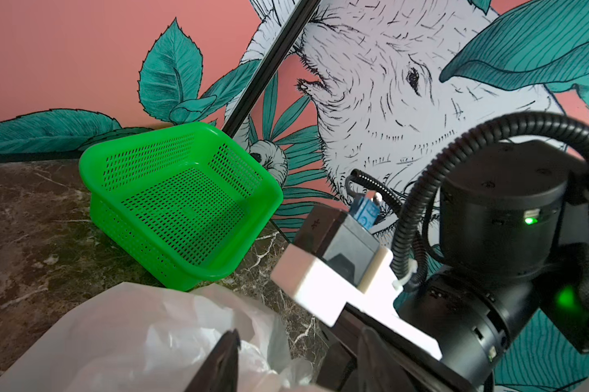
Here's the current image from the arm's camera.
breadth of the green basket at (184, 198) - 26.8 centimetres
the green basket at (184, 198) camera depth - 58.7 centimetres
